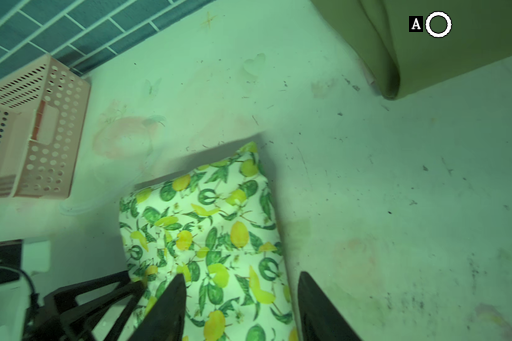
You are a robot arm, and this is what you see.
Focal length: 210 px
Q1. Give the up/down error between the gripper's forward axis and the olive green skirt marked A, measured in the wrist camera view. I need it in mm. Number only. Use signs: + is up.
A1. 106

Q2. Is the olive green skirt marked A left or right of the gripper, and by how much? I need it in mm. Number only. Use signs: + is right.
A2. 166

